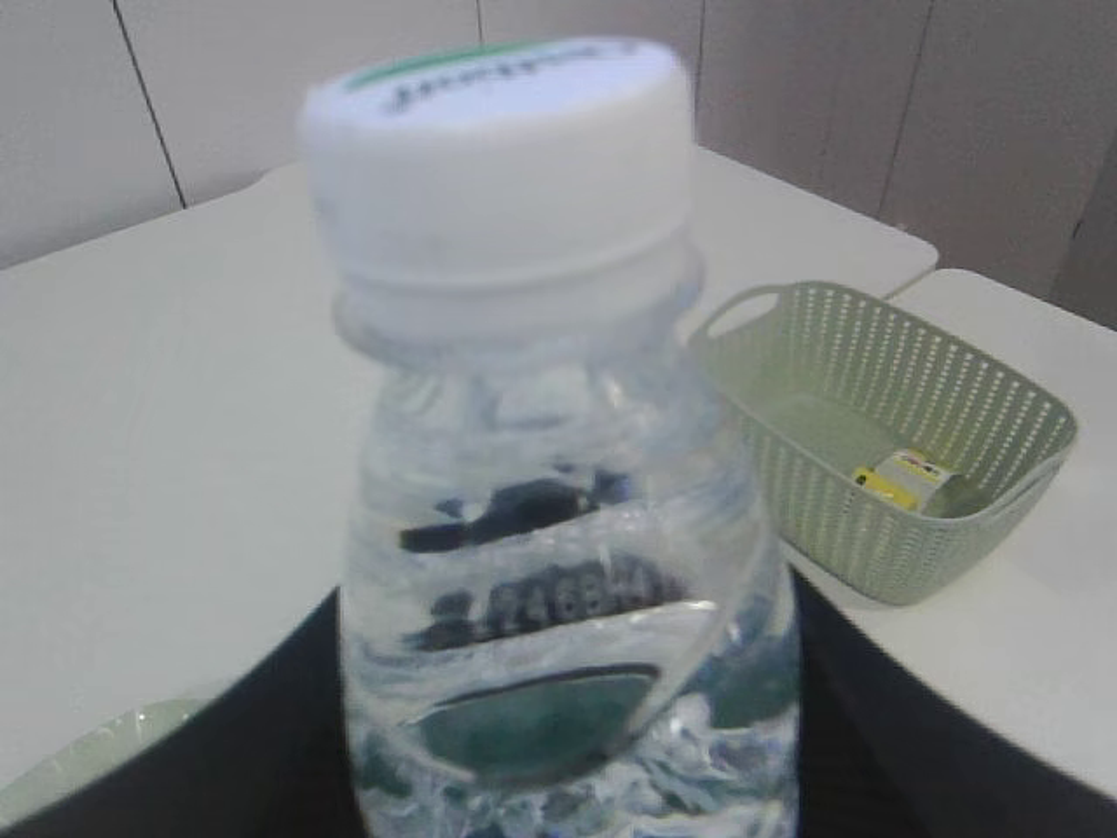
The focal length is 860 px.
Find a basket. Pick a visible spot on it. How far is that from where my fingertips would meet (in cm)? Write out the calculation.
Where the fingertips would meet: at (575, 616), depth ~ 12.0 cm
Basket: at (835, 379), depth ~ 63.0 cm
Ahead = object depth - fingertip depth = 63.0 - 12.0 = 51.0 cm
Right of the fingertips ~ 19.9 cm
Down from the fingertips ~ -3.9 cm
Straight-line distance = sqrt(ahead**2 + right**2 + down**2) = sqrt(51.0**2 + 19.9**2 + (-3.9)**2) = 54.9 cm
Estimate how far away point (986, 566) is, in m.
0.525
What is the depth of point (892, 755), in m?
0.073
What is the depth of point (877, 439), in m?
0.610
